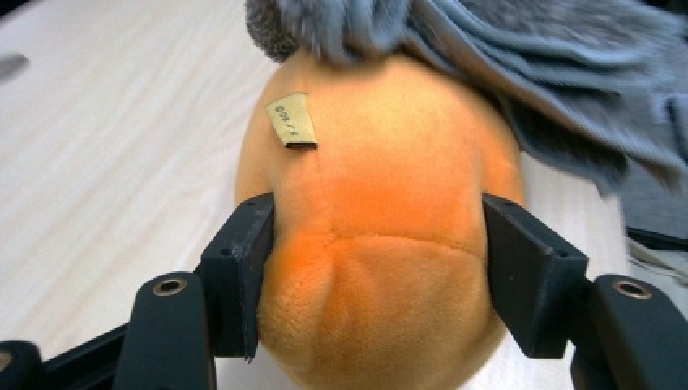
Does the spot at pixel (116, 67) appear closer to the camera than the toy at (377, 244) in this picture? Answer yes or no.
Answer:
No.
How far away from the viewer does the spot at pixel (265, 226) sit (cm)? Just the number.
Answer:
8.2
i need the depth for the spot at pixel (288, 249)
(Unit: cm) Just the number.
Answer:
8.2
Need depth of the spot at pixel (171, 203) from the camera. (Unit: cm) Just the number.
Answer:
22.0
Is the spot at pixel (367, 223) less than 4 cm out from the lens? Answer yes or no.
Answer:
No.
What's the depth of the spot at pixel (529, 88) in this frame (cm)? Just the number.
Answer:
9.3
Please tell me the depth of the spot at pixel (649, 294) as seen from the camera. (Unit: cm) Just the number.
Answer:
6.3
